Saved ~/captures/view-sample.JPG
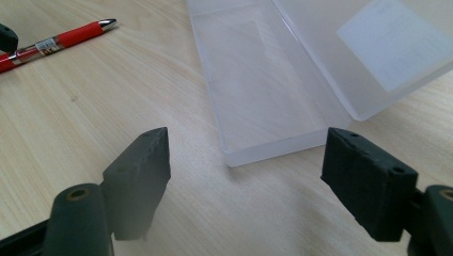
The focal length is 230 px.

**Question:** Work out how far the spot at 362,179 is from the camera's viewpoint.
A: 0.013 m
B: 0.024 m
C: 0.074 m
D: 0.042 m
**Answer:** C

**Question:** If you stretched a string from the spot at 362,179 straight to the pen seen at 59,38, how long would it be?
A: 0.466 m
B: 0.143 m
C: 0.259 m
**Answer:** C

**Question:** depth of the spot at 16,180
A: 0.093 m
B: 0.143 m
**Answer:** B

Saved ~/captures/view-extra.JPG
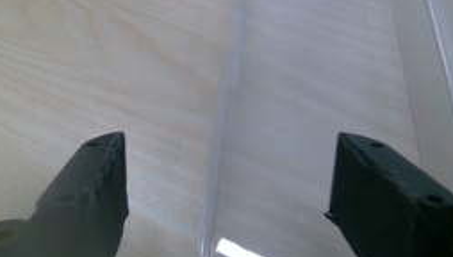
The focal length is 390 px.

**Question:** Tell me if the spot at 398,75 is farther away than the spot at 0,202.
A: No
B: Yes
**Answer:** B

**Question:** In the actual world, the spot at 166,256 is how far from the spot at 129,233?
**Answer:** 0.014 m

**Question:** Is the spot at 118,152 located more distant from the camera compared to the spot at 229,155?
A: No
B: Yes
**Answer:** A

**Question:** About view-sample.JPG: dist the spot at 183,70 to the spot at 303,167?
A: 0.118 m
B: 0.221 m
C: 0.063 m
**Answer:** A

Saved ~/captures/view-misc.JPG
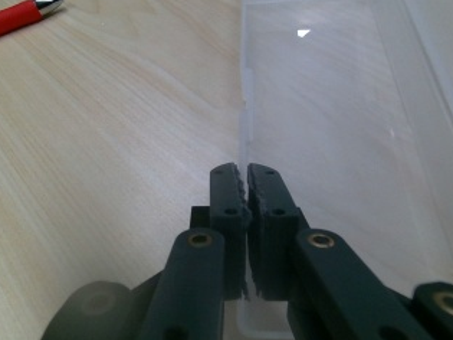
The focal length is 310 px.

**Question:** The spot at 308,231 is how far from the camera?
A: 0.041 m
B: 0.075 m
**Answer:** B

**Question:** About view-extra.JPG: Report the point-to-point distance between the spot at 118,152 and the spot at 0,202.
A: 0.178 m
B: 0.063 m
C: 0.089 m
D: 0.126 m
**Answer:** B

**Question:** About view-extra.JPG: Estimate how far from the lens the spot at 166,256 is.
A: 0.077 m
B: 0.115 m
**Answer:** B

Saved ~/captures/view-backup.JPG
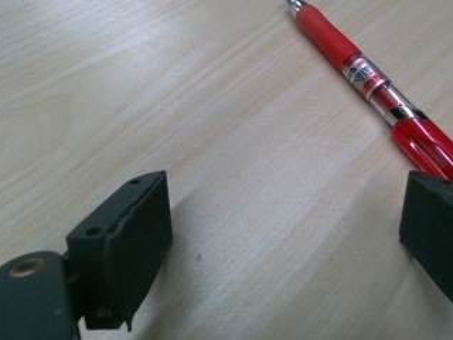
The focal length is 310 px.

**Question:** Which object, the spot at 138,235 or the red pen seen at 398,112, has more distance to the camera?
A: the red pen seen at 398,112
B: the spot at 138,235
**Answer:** A

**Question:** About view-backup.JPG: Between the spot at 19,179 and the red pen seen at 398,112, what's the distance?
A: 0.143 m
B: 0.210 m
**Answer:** A

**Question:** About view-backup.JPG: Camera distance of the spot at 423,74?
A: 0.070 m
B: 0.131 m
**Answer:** B

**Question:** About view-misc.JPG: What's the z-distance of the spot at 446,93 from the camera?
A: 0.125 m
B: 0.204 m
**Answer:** A

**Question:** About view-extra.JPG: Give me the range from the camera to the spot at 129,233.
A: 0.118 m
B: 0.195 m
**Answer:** A

